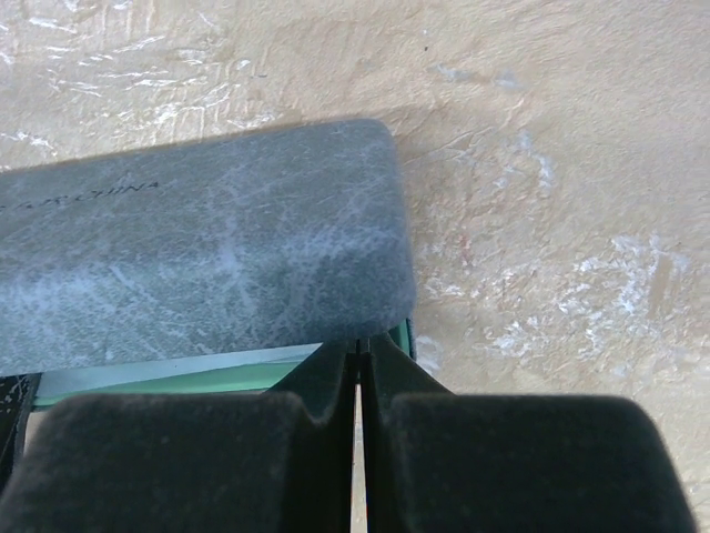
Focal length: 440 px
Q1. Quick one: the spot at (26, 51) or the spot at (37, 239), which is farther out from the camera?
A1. spot at (26, 51)

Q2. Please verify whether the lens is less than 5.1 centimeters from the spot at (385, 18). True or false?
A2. False.

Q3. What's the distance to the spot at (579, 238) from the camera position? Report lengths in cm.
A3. 14

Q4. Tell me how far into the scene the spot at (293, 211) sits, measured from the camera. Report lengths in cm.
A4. 7

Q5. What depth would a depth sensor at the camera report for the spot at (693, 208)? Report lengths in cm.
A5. 13

